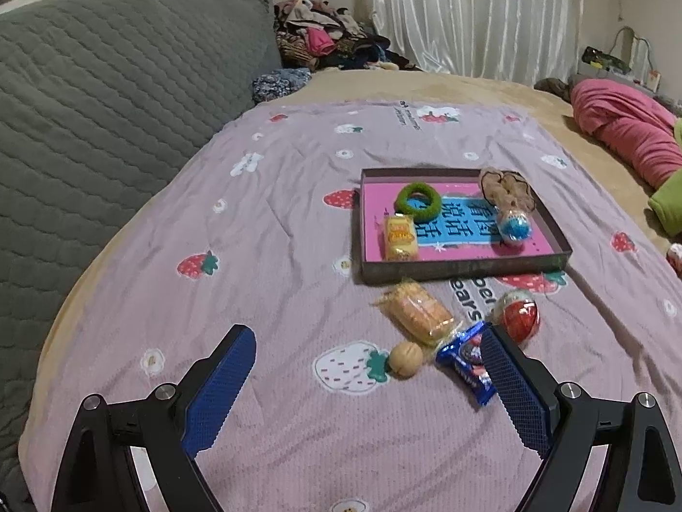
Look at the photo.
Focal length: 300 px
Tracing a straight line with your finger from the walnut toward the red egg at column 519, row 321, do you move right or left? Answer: right
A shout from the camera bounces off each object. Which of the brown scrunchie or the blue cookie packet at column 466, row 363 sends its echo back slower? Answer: the brown scrunchie
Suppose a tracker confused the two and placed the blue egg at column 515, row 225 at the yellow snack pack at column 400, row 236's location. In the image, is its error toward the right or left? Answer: left
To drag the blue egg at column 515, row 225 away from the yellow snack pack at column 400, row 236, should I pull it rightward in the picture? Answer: yes
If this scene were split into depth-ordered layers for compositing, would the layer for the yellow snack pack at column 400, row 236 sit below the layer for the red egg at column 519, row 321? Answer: yes
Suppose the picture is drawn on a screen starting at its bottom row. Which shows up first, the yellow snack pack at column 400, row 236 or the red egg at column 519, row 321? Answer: the red egg
